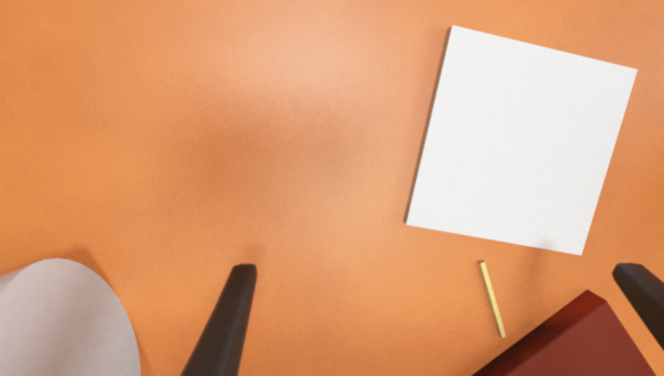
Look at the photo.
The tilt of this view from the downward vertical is 11°.
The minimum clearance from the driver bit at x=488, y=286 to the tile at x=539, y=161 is 0.009 m.
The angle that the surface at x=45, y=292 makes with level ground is 90°.
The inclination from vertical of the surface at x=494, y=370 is 0°.
